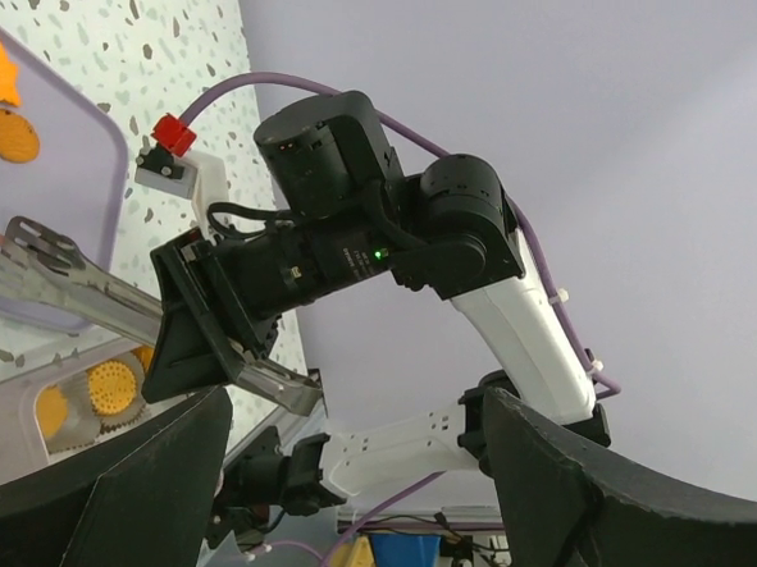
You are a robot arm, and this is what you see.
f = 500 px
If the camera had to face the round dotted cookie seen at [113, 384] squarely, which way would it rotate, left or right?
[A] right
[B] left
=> [B] left
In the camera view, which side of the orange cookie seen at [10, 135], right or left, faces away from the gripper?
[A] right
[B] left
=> [B] left
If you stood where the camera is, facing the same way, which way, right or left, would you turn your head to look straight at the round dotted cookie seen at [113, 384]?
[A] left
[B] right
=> [A] left
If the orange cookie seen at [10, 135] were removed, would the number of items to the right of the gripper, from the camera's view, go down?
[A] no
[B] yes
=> [A] no
